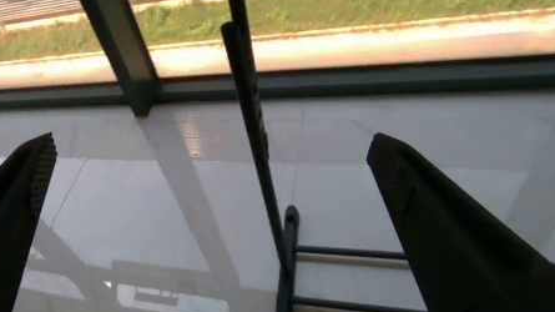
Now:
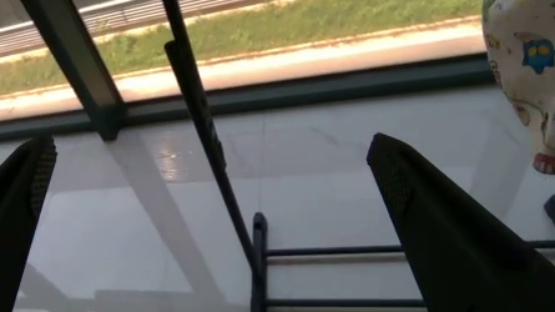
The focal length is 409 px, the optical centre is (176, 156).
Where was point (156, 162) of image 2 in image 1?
[187, 143]
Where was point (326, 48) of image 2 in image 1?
[366, 33]
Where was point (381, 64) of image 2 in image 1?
[430, 56]
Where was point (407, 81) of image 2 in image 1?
[457, 77]
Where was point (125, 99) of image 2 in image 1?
[160, 74]
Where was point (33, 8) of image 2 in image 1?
out of view
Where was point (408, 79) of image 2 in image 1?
[459, 75]
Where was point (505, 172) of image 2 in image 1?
out of view
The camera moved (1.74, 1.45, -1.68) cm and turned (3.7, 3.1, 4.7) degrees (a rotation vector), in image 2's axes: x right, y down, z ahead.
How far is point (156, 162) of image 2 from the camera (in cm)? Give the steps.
Same point in image 1: (187, 143)
Lens distortion: small
With the camera's turn undone = (187, 143) rotated by (-3.7, -3.1, -4.7) degrees = (165, 169)
Shift in x = 165 - 156 = 9 px, too small to triangulate
Depth: about 117.3 cm
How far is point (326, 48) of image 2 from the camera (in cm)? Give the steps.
Same point in image 1: (366, 33)
Lens distortion: small
With the camera's turn undone = (366, 33) rotated by (-3.7, -3.1, -4.7) degrees = (328, 50)
Shift in x = 328 - 326 = 2 px, too small to triangulate
Depth: about 123.8 cm
